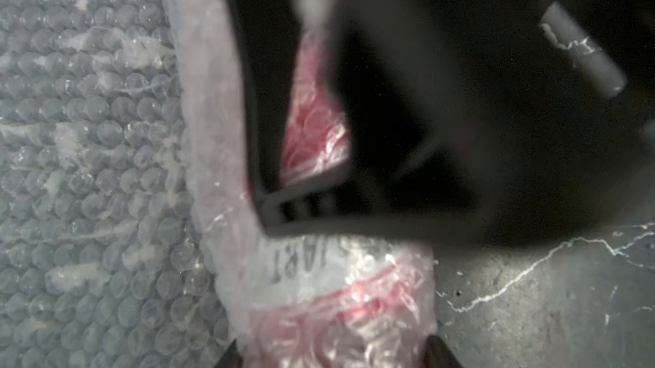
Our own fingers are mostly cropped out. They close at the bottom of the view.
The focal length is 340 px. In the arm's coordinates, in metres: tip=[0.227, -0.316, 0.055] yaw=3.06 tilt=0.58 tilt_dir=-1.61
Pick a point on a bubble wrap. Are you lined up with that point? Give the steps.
Bubble wrap: pixel (47, 324)
Where the gripper would land: (343, 305)
Offset right in the picture ≈ -0.121 m
Offset up in the picture ≈ -0.007 m
Picture right, in the arm's axes = (cos(yaw), sin(yaw)) = (cos(3.06), sin(3.06)) = (-0.997, 0.082)
Picture up, in the arm's axes = (-sin(yaw), cos(yaw)) = (-0.082, -0.997)
Move = offset right * picture right + offset up * picture up = -0.121 * (-0.997, 0.082) + (-0.007) * (-0.082, -0.997) = (0.121, -0.003) m
Target = tip + move = (0.227, -0.316) + (0.121, -0.003) = (0.348, -0.319) m
Length of the move = sqrt(0.121^2 + (-0.003)^2) = 0.121 m
Lined up (within 0.02 m)? 0.121 >= 0.02, so no
